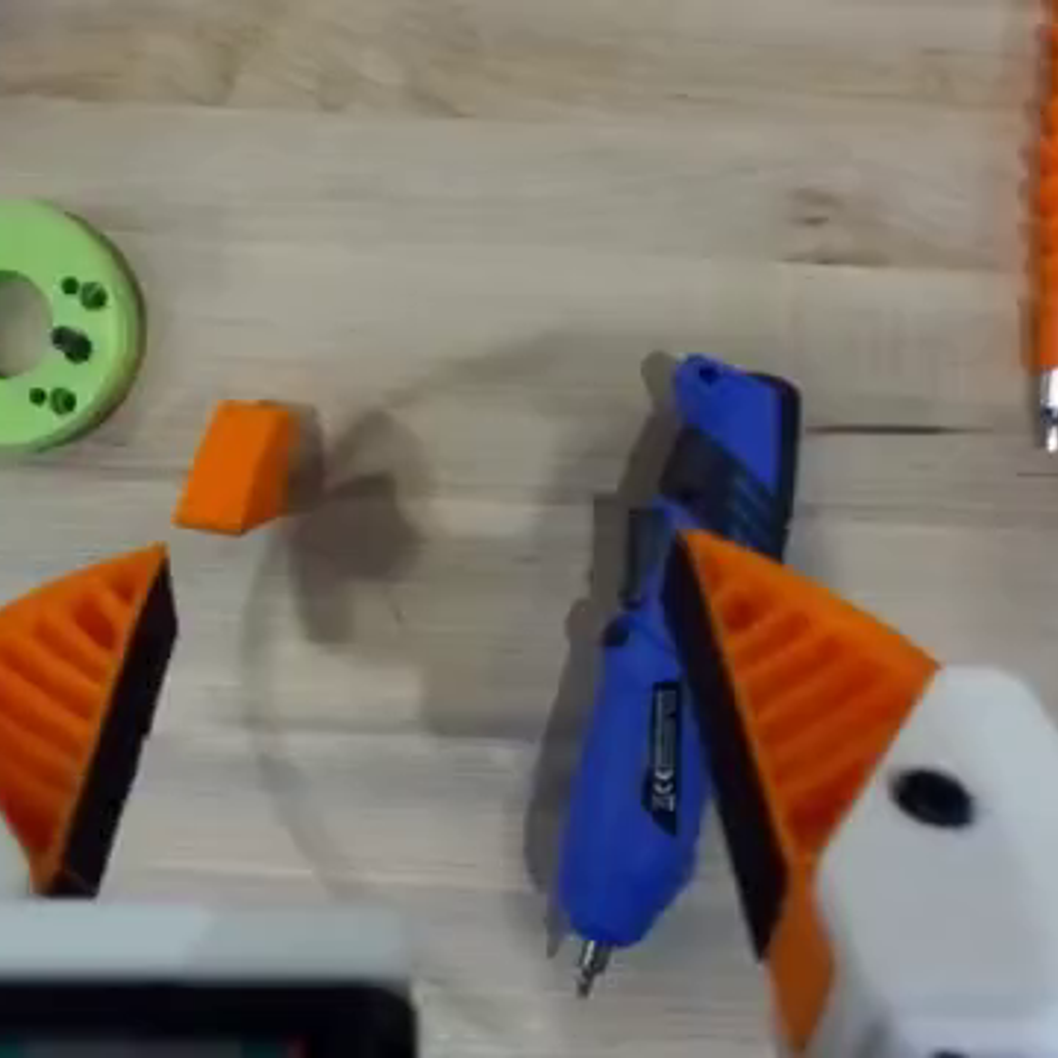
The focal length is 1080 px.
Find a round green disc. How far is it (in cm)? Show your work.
Pixel: (7, 239)
Opposite edges: (10, 201), (10, 448)
Apparent span = 448 - 201 = 247 px
Physical span ≈ 8.6 cm
Distance from the camera = focal length · physical span / apparent span = 1080 · 8.6 / 247 = 37.6 cm
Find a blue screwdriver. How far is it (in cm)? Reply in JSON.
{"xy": [724, 489], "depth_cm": 35.7}
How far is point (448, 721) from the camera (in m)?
0.40
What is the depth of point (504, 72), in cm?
38.7
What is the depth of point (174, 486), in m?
0.40
